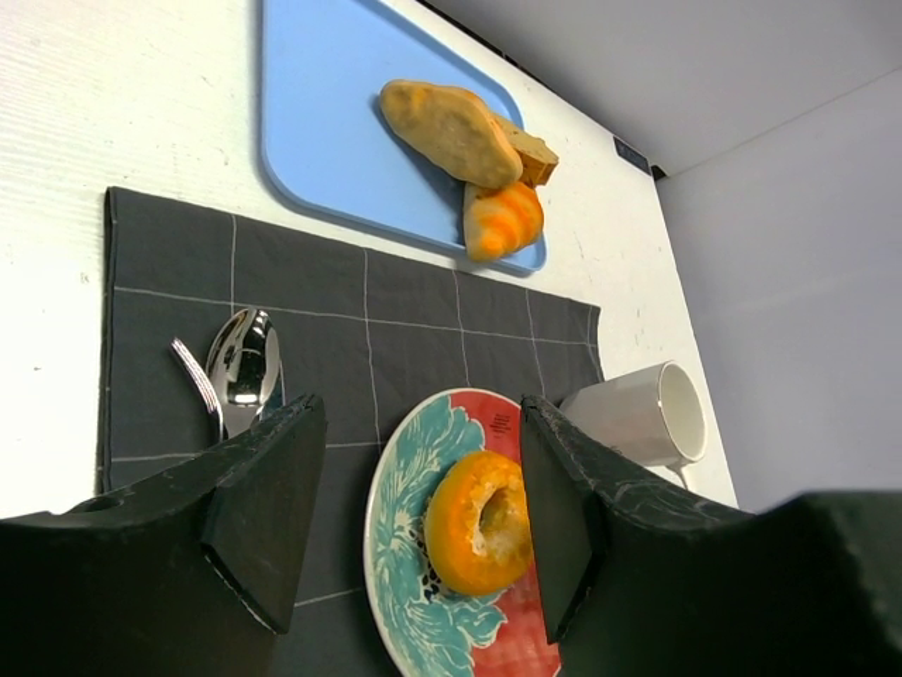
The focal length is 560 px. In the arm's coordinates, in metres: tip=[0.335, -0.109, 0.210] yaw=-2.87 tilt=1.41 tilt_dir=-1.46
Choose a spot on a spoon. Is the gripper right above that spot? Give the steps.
Spoon: pixel (243, 360)
Spot straight below the gripper: (169, 499)
Error right in the image ≈ 0.016 m
Error up in the image ≈ 0.073 m
Image right, in the arm's axes = (cos(yaw), sin(yaw)) = (cos(-2.87), sin(-2.87)) = (-0.963, -0.268)
Image up, in the arm's axes = (-sin(yaw), cos(yaw)) = (0.268, -0.963)
Move = error right × image right + error up × image up = 0.016 × (-0.963, -0.268) + 0.073 × (0.268, -0.963) = (0.004, -0.075) m
New position = tip + move = (0.335, -0.109) + (0.004, -0.075) = (0.339, -0.184) m
Distance to move = √(0.004² + (-0.075)²) = 0.075 m
Lined up (within 0.02 m)? 0.075 ≥ 0.02, so no
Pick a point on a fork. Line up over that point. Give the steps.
Fork: pixel (183, 353)
Spot straight below the gripper: (169, 499)
Error right in the image ≈ -0.012 m, after correcting for the viewing angle (in raw pixels, the point is right of the landing spot)
Error up in the image ≈ 0.072 m
Image right, in the arm's axes = (cos(yaw), sin(yaw)) = (cos(-2.87), sin(-2.87)) = (-0.963, -0.268)
Image up, in the arm's axes = (-sin(yaw), cos(yaw)) = (0.268, -0.963)
Move = error right × image right + error up × image up = -0.012 × (-0.963, -0.268) + 0.072 × (0.268, -0.963) = (0.031, -0.066) m
New position = tip + move = (0.335, -0.109) + (0.031, -0.066) = (0.366, -0.175) m
Distance to move = √(0.031² + (-0.066)²) = 0.073 m
Lined up before the move (within 0.02 m)? 0.073 ≥ 0.02, so no
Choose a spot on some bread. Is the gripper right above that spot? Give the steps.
Bread: pixel (502, 219)
Spot straight below the gripper: (169, 499)
Error right in the image ≈ 0.203 m
Error up in the image ≈ 0.251 m
Image right, in the arm's axes = (cos(yaw), sin(yaw)) = (cos(-2.87), sin(-2.87)) = (-0.963, -0.268)
Image up, in the arm's axes = (-sin(yaw), cos(yaw)) = (0.268, -0.963)
Move = error right × image right + error up × image up = 0.203 × (-0.963, -0.268) + 0.251 × (0.268, -0.963) = (-0.128, -0.296) m
New position = tip + move = (0.335, -0.109) + (-0.128, -0.296) = (0.207, -0.405) m
Distance to move = √((-0.128)² + (-0.296)²) = 0.322 m
Lined up (within 0.02 m)? 0.322 ≥ 0.02, so no
